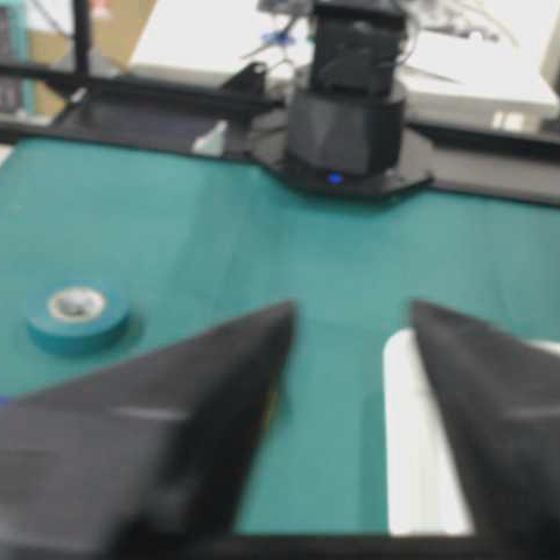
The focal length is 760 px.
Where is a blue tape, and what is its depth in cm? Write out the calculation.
Location: (55, 335)
Edge pixels: (27, 316), (127, 316)
Apparent size = 127 - 27 = 100 px
Actual size ≈ 6.6 cm
Depth = focal length × actual size / apparent size = 760 × 6.6 / 100 = 50.2 cm
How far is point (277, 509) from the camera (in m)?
0.440
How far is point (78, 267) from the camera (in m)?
0.606
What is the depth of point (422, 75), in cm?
142.3
